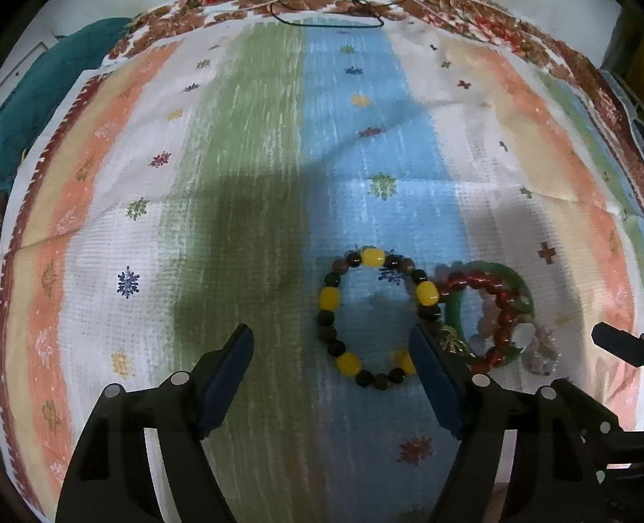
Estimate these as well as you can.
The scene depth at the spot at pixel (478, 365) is 5.0 inches.
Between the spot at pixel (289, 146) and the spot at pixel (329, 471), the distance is 9.0 inches.
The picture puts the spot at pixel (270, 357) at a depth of 5.4 inches.
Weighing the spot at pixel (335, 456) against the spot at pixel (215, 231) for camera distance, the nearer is the spot at pixel (335, 456).
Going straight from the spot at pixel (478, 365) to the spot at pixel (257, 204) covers 7.1 inches.
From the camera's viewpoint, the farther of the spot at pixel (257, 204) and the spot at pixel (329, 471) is the spot at pixel (257, 204).
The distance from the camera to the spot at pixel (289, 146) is 7.4 inches.
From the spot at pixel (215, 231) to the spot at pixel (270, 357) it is 3.5 inches.
